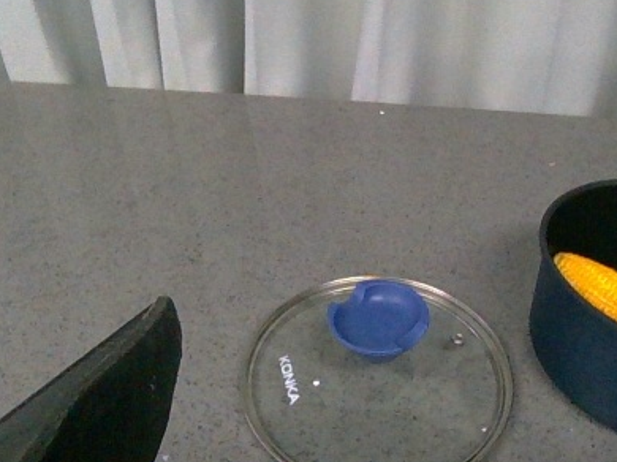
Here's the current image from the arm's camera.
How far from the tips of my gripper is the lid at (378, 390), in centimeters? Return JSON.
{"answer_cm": 30.6}

